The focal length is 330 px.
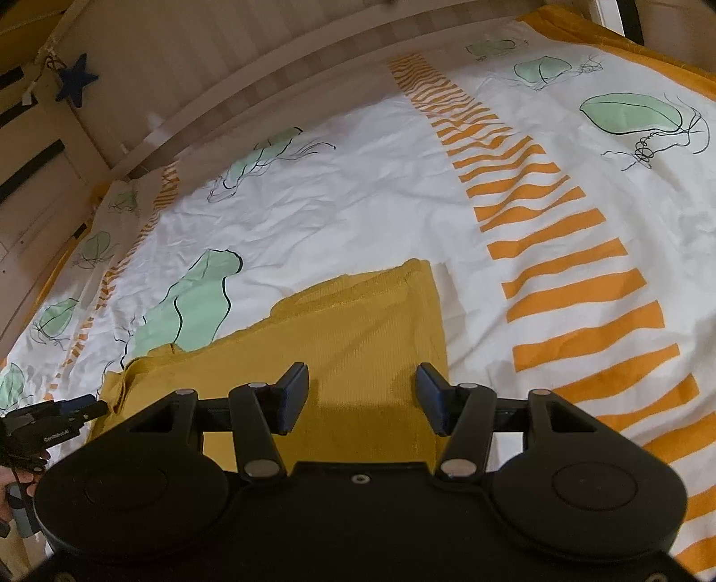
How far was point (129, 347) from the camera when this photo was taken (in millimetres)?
413

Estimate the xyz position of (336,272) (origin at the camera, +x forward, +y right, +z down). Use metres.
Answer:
(0.298, -0.023, -0.020)

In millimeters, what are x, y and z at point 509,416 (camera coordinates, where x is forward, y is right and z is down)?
(87, 43, 36)

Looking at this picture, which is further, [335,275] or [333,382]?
[335,275]

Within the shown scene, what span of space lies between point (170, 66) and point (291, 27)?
47.5 centimetres

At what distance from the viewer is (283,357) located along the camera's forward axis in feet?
0.80

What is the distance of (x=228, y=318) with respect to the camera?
0.33 meters

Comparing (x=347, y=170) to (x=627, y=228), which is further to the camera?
(x=347, y=170)

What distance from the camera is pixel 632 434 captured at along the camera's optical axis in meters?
0.11

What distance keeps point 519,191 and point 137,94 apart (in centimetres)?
139.5

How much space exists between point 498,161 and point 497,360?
22.7 cm

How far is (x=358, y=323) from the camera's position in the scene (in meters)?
0.23

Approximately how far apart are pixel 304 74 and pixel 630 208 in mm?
1041

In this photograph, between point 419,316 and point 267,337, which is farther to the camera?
point 267,337

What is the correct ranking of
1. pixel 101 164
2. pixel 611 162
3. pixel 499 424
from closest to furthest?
pixel 499 424 < pixel 611 162 < pixel 101 164

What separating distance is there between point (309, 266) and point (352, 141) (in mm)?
301

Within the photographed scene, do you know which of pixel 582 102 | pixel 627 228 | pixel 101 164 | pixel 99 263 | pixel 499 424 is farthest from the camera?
pixel 101 164

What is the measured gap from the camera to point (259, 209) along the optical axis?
19.33 inches

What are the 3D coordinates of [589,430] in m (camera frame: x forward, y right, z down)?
(0.065, 0.057, 0.034)

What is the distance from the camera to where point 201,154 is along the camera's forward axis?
95.7 centimetres

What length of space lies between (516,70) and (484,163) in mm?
358

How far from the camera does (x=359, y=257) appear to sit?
297 mm

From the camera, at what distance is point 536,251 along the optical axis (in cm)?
21.5
